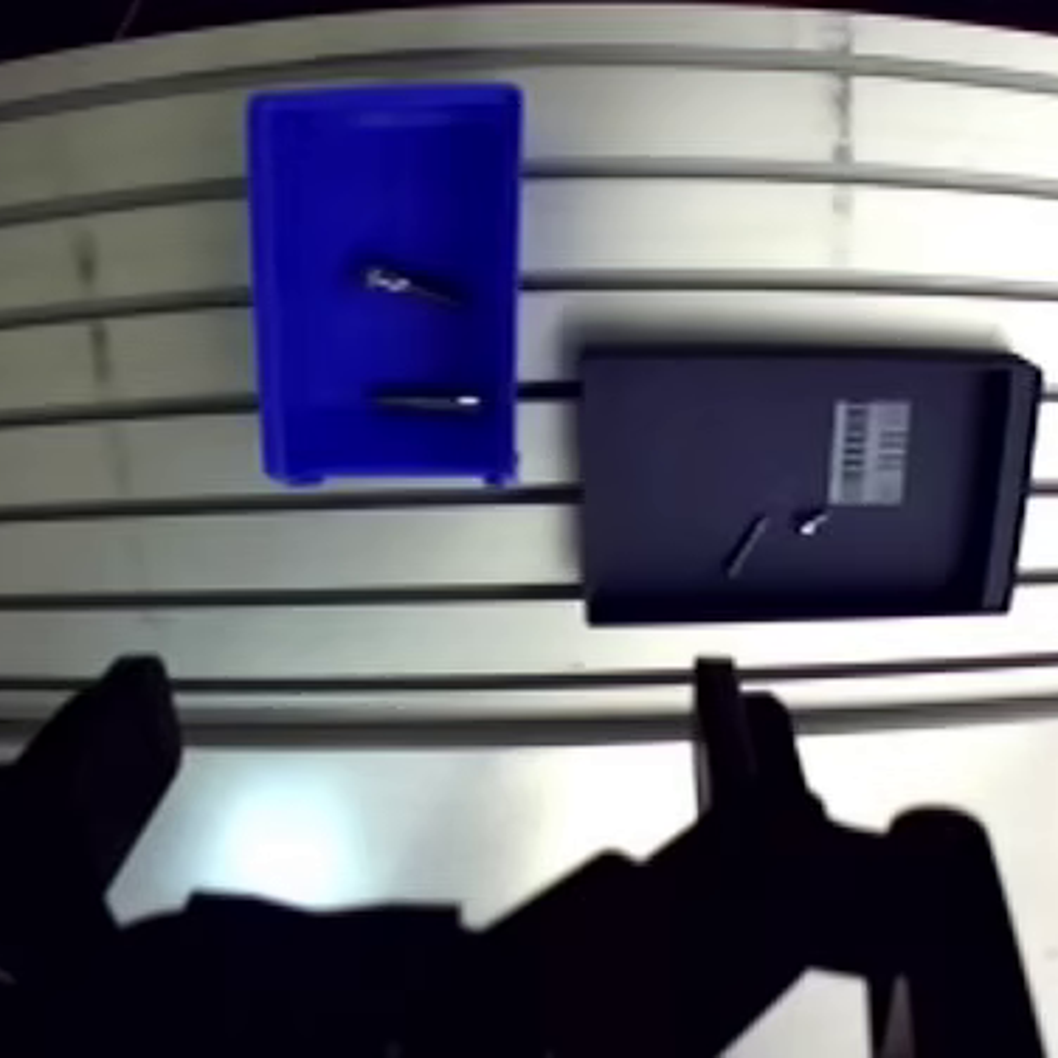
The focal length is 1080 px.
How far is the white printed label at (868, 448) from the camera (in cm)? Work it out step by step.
Real size ≈ 5.0 cm
Endpoints: (864, 505), (873, 401)
Size in the image = √((873 − 864)² + (505 − 401)²) = 104 px
Distance = focal length × real size / size in the image = 1080 × 5.0 / 104 = 51.9 cm
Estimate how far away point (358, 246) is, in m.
0.450
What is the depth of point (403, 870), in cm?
57.0
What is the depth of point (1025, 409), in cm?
46.9
